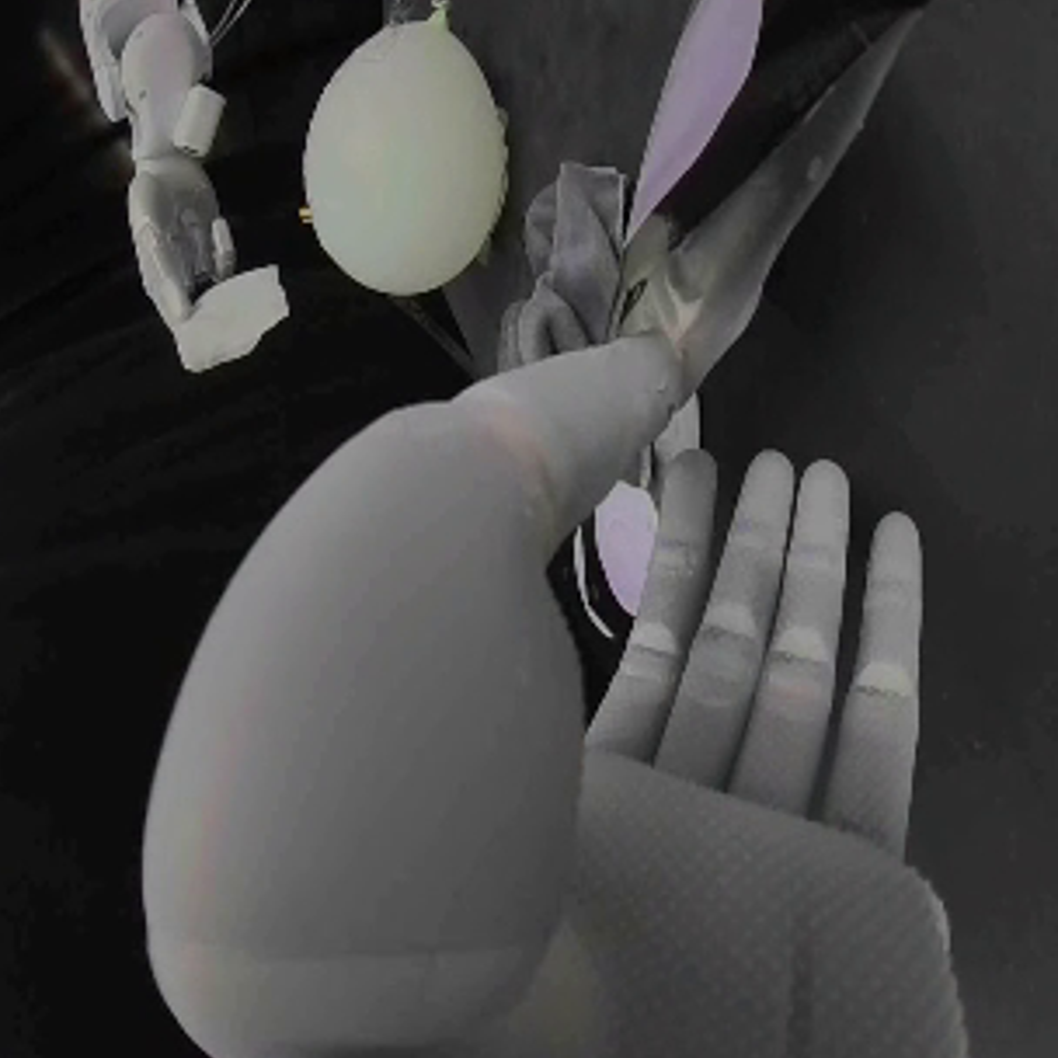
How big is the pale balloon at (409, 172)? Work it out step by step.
Physical size ≈ 16.1 cm
Edges: (347, 60), (464, 270)
Apparent size = √((464 - 347)² + (270 - 60)²) = 240 px
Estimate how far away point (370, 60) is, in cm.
25.7
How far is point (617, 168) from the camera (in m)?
0.227
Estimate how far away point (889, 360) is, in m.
0.132
